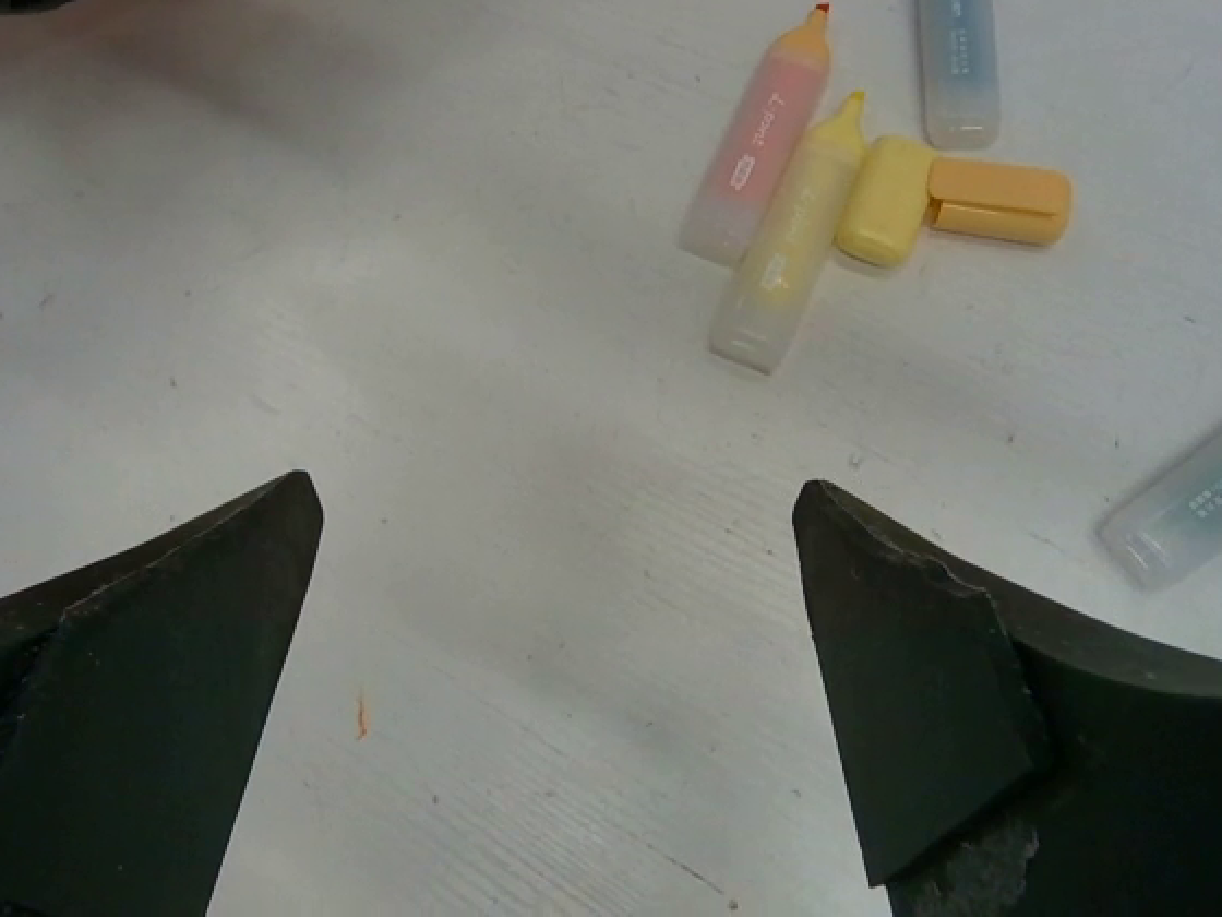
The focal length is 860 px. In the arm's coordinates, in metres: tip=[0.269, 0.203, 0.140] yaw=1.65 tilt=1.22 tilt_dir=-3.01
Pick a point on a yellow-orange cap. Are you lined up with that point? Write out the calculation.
Yellow-orange cap: pixel (993, 201)
Going straight down, the gripper lands at: (624, 587)
Gap right in the image ≈ 0.118 m
Gap up in the image ≈ 0.115 m
Image right, in the arm's axes = (cos(yaw), sin(yaw)) = (cos(1.65), sin(1.65)) = (-0.079, 0.997)
Image up, in the arm's axes = (-sin(yaw), cos(yaw)) = (-0.997, -0.079)
Move = gap right * image right + gap up * image up = 0.118 * (-0.079, 0.997) + 0.115 * (-0.997, -0.079) = (-0.124, 0.109) m
Goal = tip + move = (0.269, 0.203) + (-0.124, 0.109) = (0.145, 0.312) m
Length of the move = sqrt((-0.124)^2 + 0.109^2) = 0.165 m
Lined up (within 0.02 m)? 0.165 >= 0.02, so no
